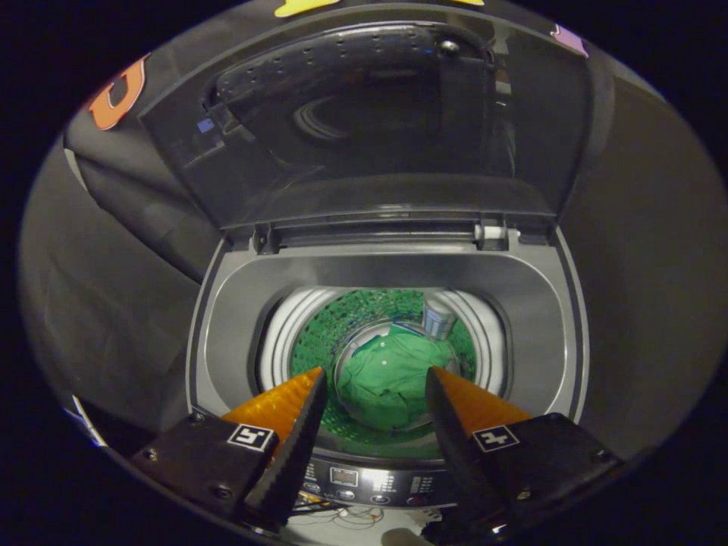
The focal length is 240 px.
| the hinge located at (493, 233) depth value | 17.4 centimeters |
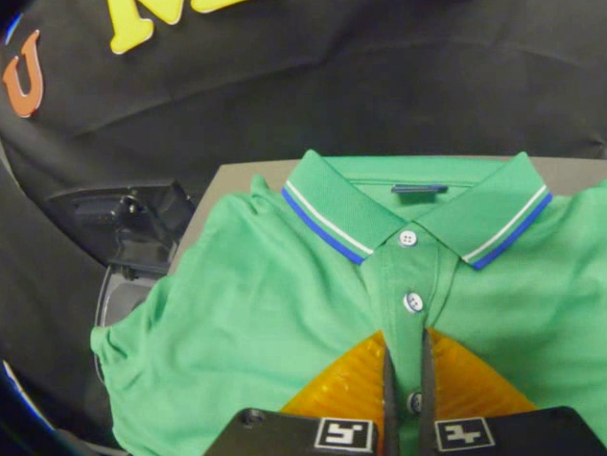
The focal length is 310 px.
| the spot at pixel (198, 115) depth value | 58.5 centimeters |
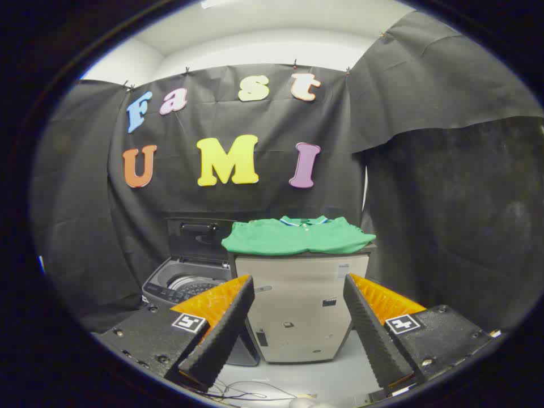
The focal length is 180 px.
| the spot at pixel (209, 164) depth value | 100.2 centimeters |
